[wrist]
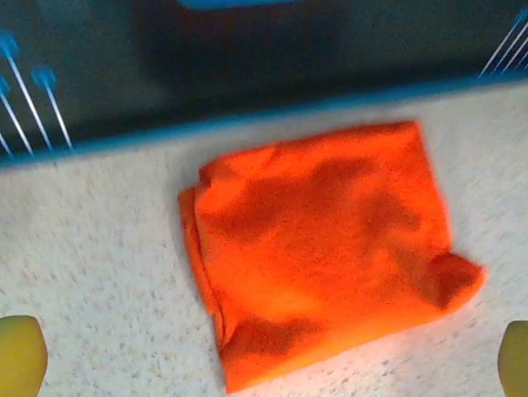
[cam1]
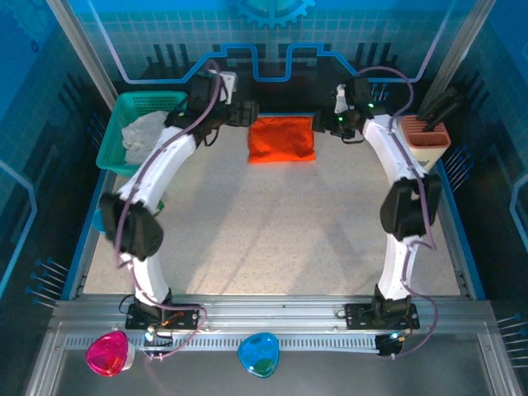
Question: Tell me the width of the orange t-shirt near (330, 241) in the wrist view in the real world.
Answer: 23.5 centimetres

